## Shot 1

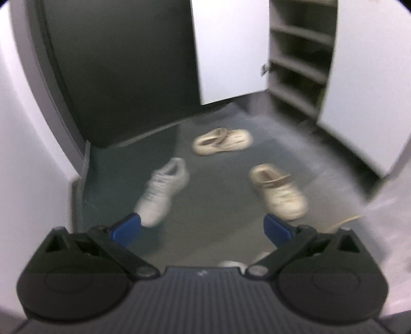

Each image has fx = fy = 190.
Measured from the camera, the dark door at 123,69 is 75 cm away.
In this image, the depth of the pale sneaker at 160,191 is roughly 65 cm.
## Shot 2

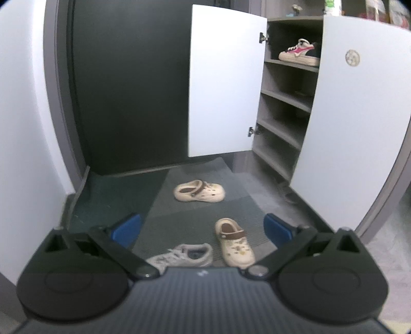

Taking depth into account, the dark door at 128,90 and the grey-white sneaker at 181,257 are 86 cm apart.
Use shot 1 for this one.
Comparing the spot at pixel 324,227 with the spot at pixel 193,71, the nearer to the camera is the spot at pixel 324,227.
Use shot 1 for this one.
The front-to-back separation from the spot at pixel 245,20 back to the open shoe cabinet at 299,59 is 12 cm.
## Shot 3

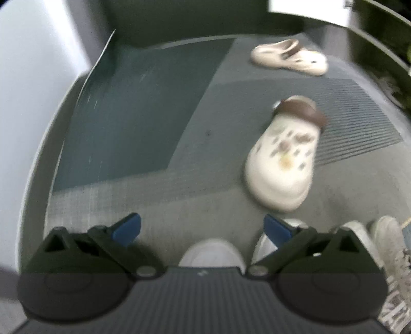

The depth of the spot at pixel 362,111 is 39 cm.
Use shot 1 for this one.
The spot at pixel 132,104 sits 88 cm from the camera.
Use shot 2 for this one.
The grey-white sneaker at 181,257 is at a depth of 61 cm.
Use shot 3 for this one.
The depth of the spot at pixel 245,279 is 5 cm.
